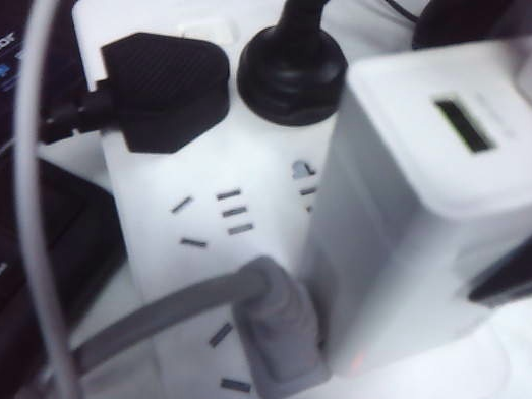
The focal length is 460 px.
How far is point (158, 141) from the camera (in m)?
0.143
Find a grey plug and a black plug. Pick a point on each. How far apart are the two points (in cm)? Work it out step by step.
Grey plug: pixel (276, 332), depth ≈ 9.4 cm
Black plug: pixel (164, 88), depth ≈ 13.7 cm
Difference across the image ≈ 7.3 cm
Depth difference = 13.7 - 9.4 = 4.3 cm
Total distance = sqrt(difference across the image^2 + depth difference^2) = sqrt(7.3^2 + 4.3^2) = 8.5 cm
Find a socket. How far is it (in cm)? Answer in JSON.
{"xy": [234, 213], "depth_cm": 14.0}
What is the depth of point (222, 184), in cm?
14.5
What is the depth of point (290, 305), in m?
0.089
